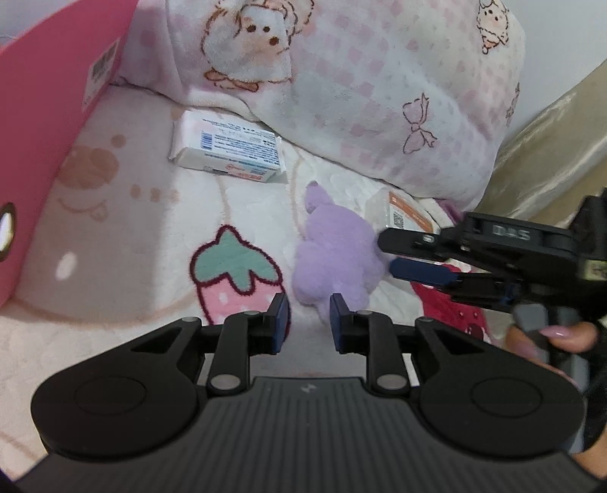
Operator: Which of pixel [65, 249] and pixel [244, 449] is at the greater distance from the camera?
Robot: Pixel [65, 249]
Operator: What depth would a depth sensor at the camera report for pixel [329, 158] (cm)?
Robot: Around 28.8 cm
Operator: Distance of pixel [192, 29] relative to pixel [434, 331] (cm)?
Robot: Around 24.8 cm
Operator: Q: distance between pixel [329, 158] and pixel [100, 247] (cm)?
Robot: Around 23.0 cm
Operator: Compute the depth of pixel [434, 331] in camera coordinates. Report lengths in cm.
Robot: Around 8.4 cm
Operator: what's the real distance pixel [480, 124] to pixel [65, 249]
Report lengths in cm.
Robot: Around 46.8 cm
